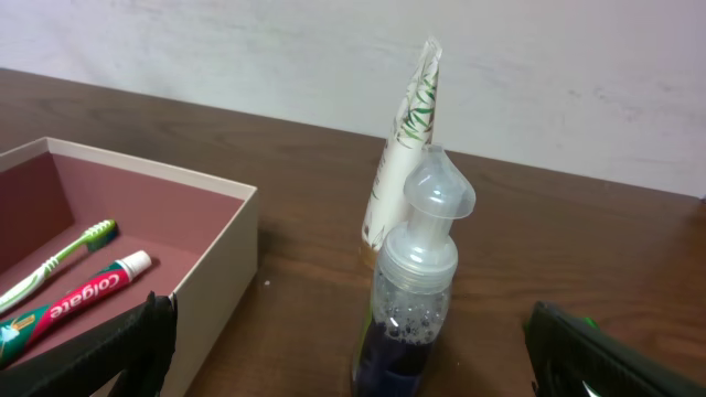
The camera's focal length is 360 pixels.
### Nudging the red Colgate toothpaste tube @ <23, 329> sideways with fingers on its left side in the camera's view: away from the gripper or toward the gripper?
toward the gripper

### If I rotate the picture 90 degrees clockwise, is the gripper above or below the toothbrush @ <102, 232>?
below

